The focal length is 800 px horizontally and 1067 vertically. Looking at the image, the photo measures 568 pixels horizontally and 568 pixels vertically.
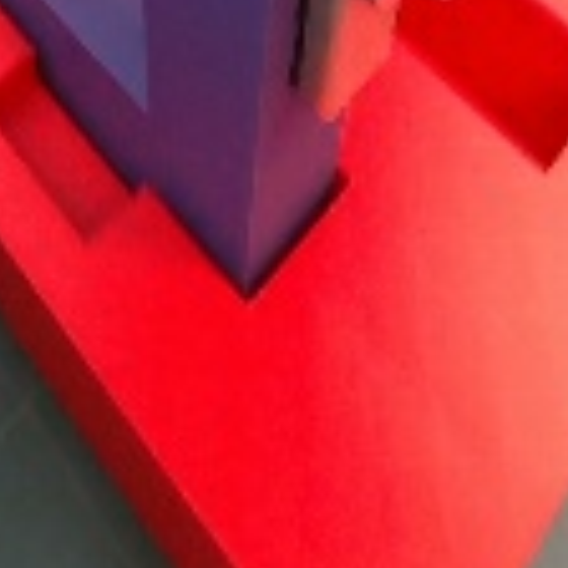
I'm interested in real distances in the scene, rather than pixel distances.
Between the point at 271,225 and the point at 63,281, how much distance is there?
44 millimetres

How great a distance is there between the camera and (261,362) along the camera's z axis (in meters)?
0.162

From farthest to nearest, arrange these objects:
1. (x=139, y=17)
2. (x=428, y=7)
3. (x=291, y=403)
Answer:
(x=428, y=7), (x=139, y=17), (x=291, y=403)

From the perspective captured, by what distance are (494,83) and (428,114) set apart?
5.4 centimetres

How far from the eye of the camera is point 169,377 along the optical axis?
0.159 metres

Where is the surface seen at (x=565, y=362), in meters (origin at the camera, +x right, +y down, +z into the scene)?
(0.057, 0.011, 0.169)

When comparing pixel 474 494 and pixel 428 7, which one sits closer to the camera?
pixel 474 494

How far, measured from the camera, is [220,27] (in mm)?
133

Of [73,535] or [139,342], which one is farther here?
[73,535]

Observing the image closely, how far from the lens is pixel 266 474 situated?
0.154 m

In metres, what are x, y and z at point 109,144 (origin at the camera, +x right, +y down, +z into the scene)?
(-0.042, -0.025, 0.186)

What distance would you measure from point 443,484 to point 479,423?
0.49 inches

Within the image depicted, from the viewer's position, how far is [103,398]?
0.164 m

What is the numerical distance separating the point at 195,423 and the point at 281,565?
25mm

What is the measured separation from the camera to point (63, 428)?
0.678ft

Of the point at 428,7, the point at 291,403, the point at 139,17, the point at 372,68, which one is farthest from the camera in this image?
the point at 428,7

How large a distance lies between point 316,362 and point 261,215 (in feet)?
0.081

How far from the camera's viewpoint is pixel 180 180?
16.9cm

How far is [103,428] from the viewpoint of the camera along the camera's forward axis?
0.582 ft

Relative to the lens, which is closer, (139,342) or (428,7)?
(139,342)

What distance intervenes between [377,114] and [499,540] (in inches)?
2.96

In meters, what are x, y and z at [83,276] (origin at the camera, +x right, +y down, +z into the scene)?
(-0.042, -0.001, 0.165)

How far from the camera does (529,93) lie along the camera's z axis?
0.742 ft
